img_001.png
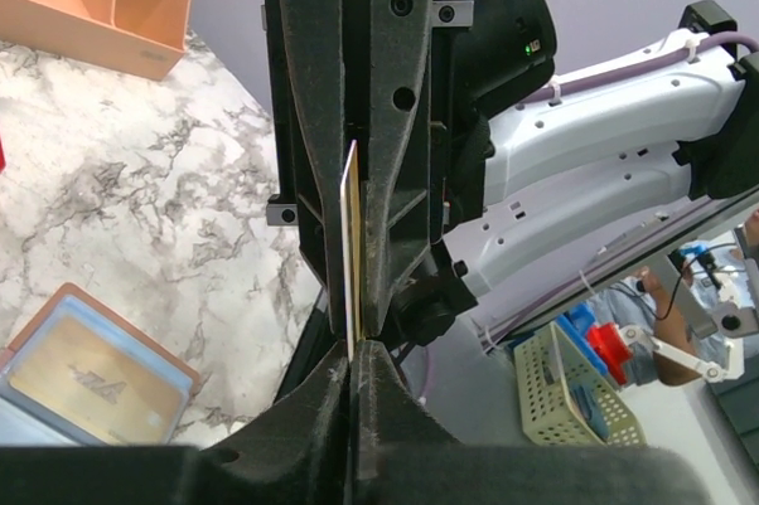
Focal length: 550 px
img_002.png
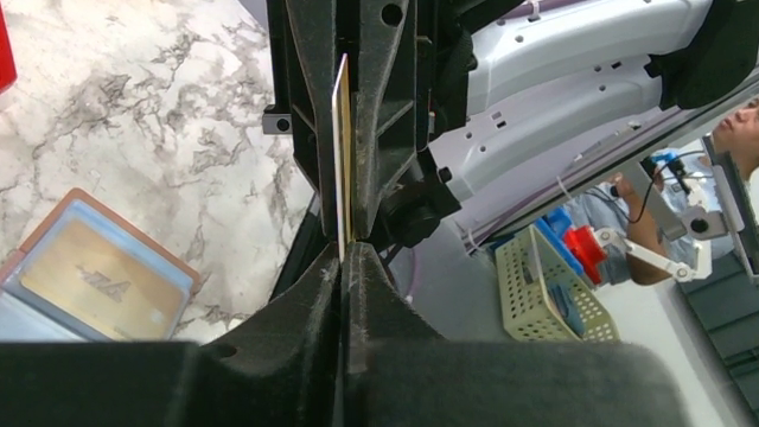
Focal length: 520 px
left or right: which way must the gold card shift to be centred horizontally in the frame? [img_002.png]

right

